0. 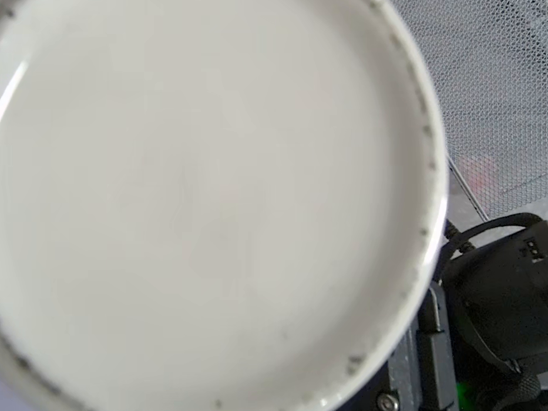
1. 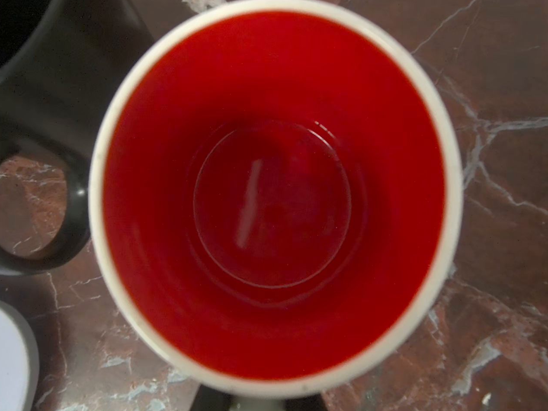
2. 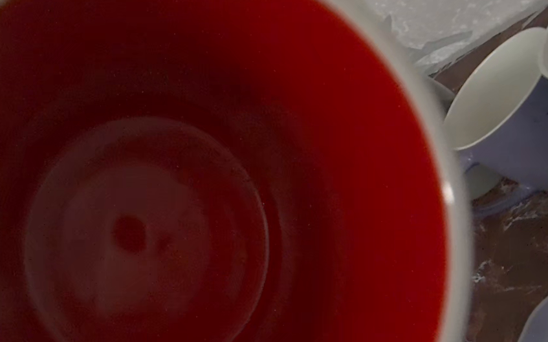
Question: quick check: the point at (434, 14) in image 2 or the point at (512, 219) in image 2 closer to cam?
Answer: point at (512, 219) in image 2

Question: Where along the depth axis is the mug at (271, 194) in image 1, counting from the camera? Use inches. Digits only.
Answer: 5.1

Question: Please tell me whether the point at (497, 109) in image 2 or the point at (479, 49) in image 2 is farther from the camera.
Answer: point at (479, 49) in image 2

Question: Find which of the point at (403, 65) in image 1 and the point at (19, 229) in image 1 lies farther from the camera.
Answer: point at (19, 229) in image 1

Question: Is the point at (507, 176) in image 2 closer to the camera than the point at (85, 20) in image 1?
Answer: No

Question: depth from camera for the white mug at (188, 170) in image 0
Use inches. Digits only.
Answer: 2.0

